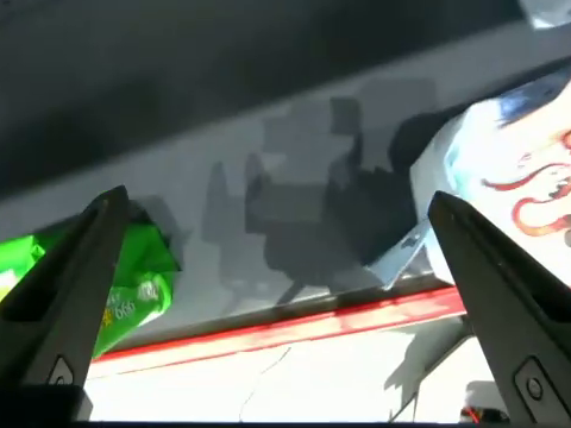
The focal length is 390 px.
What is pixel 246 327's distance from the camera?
257mm

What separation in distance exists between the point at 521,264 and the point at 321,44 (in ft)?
0.726

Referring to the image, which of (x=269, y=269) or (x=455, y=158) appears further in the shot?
(x=269, y=269)

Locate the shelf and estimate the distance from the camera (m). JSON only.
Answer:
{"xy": [289, 155], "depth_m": 0.266}

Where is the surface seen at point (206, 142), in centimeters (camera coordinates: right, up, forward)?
(-5.6, 5.1, 28.0)

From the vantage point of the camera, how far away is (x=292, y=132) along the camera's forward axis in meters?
0.268

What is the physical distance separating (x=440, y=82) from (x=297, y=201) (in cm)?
11.5

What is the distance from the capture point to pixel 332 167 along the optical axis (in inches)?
10.21

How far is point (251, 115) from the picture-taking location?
0.276 meters

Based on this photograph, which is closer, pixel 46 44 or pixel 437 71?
pixel 437 71

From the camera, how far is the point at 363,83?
26.4 cm

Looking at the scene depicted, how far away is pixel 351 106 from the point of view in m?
0.263

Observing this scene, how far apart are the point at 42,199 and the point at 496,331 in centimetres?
32.8

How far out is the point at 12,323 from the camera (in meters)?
0.074

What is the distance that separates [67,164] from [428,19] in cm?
28.5

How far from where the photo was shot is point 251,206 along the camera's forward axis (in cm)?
26.5

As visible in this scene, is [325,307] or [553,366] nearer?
[553,366]

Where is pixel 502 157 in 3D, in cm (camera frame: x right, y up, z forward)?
(7.5, 1.9, 14.2)
